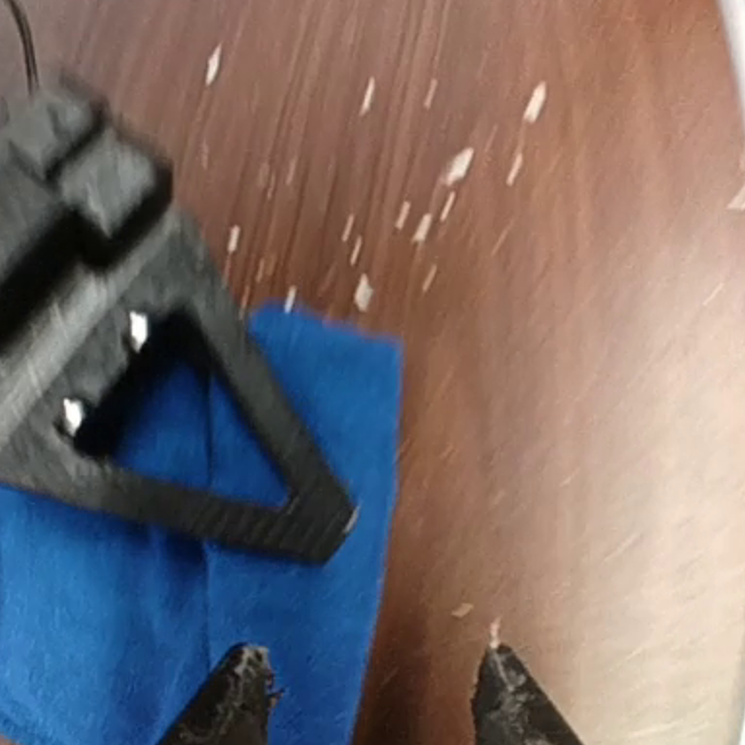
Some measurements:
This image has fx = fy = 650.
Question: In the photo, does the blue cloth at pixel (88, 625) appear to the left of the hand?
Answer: Yep.

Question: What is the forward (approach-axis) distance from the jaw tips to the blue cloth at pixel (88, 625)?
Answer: Roughly 4.9 centimetres.

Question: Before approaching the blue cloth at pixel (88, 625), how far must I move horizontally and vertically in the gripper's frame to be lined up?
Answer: Left by 7.9 centimetres and down by 5.3 centimetres.

